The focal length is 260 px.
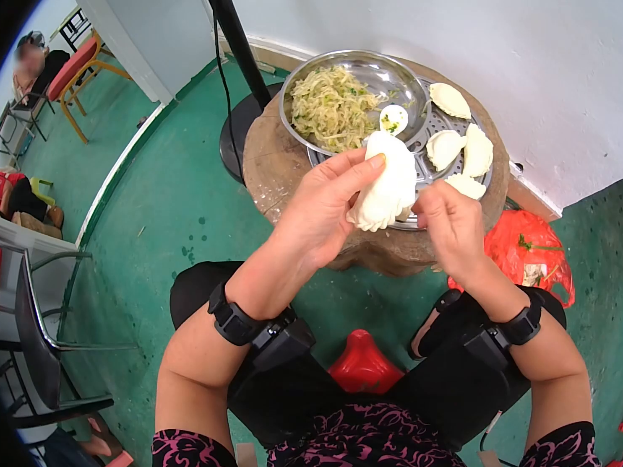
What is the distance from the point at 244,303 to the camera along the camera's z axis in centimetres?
21.1

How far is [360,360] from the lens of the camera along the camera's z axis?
0.53 meters

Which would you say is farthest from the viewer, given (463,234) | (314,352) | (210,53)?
(210,53)

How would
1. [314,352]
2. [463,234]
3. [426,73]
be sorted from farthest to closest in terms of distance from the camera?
[314,352]
[426,73]
[463,234]

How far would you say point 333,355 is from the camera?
0.66m

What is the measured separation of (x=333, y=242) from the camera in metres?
0.22

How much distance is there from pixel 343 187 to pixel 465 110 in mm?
334

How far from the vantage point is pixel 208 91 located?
3.042ft

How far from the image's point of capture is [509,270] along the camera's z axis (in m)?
0.53

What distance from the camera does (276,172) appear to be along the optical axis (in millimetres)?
371

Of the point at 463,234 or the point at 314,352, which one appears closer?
the point at 463,234

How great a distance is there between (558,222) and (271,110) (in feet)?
3.41

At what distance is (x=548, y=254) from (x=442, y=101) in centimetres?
58.5

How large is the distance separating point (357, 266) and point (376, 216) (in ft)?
1.66

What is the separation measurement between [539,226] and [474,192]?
1.666ft

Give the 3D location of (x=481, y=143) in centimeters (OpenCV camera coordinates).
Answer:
(26.5, -14.7, 32.9)

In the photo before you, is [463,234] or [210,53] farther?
[210,53]

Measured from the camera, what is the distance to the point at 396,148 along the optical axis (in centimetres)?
20.3

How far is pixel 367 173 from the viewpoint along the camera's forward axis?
192mm

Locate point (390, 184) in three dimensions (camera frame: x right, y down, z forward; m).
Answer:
(0.063, -0.040, 0.200)

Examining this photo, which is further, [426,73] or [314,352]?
[314,352]

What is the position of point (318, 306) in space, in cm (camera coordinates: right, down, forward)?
(1.4, 19.8, 68.2)

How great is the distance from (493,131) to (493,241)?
1.237 ft
